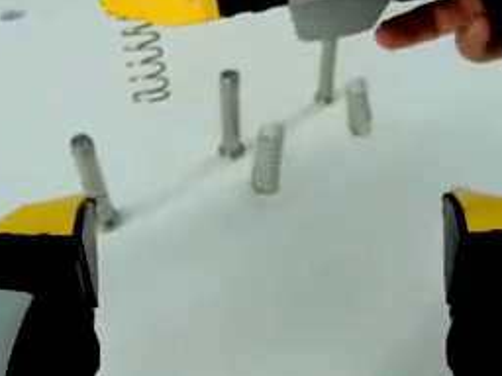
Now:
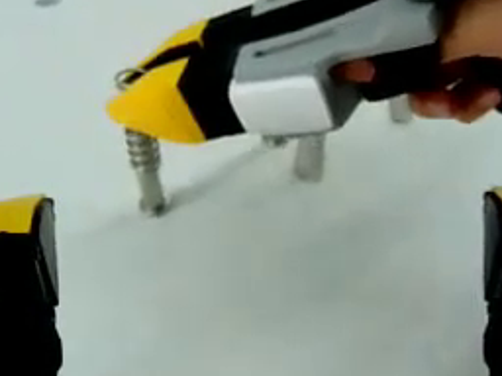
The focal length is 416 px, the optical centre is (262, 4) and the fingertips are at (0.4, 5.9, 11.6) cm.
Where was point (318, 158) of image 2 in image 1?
[274, 171]
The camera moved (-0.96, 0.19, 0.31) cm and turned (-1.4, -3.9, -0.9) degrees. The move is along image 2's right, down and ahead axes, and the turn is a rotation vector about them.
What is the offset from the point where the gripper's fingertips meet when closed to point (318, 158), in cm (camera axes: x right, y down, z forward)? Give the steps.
Same point in image 1: (274, 171)
Lens distortion: too large to triangulate
Depth by eye ≈ 23.1 cm
Right of the camera ≈ 3.3 cm
Down from the camera ≈ 9.0 cm
Offset = (right, down, depth) − fingertips = (3.3, 9.0, 23.1) − (0.4, 5.9, 11.6) = (2.9, 3.1, 11.5) cm
Between the fingers? no
